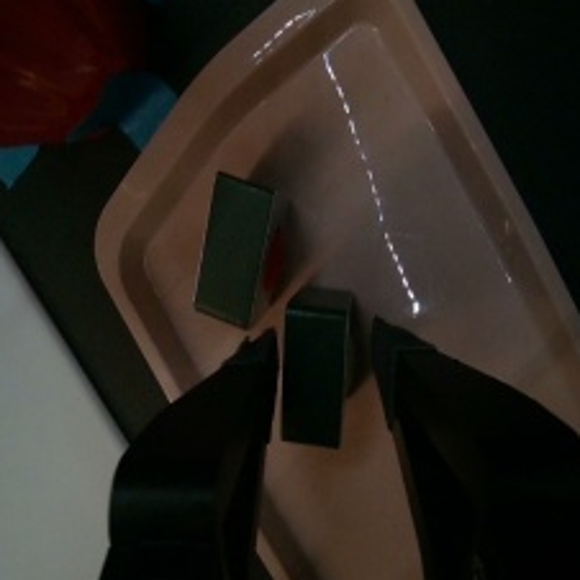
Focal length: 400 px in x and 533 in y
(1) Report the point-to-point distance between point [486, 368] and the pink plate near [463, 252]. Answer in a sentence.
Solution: The pink plate near [463, 252] lies at a distance from point [486, 368] of about 1.5 inches.
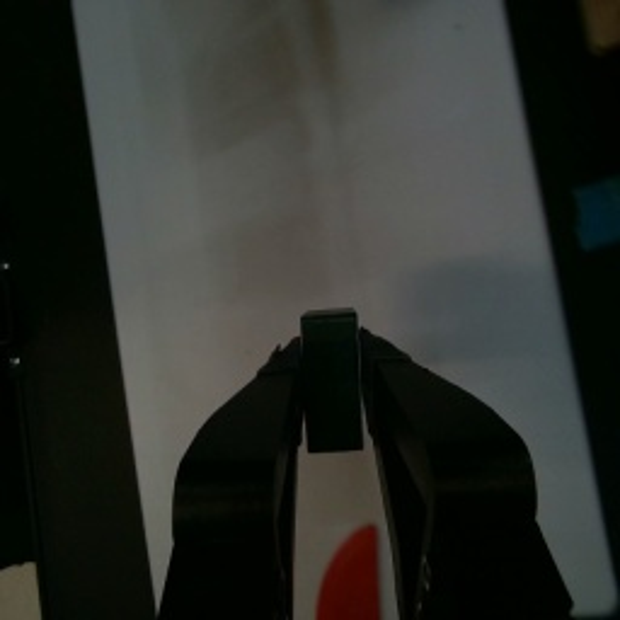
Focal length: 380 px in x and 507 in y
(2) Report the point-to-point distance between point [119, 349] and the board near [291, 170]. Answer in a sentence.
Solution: The board near [291, 170] lies at a distance from point [119, 349] of about 6.2 inches.
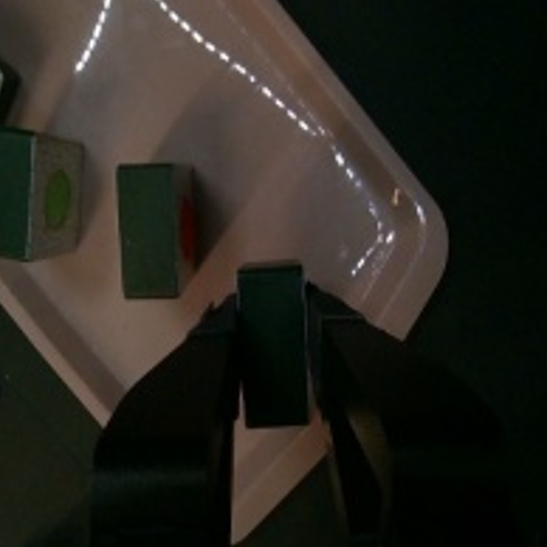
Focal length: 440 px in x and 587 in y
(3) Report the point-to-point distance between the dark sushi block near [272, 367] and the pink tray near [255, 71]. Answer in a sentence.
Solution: The pink tray near [255, 71] lies at a distance from the dark sushi block near [272, 367] of about 3.8 inches.
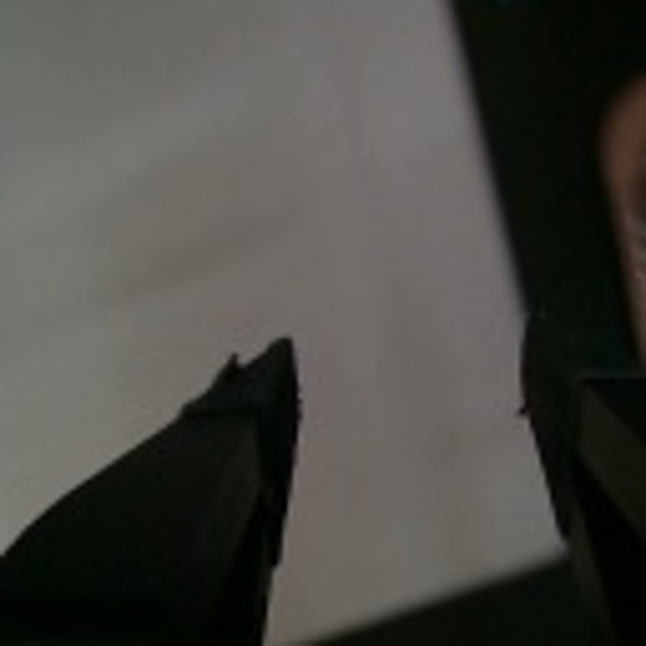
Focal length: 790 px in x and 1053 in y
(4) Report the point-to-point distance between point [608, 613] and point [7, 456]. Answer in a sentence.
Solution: Point [7, 456] lies at a distance from point [608, 613] of about 9.4 inches.
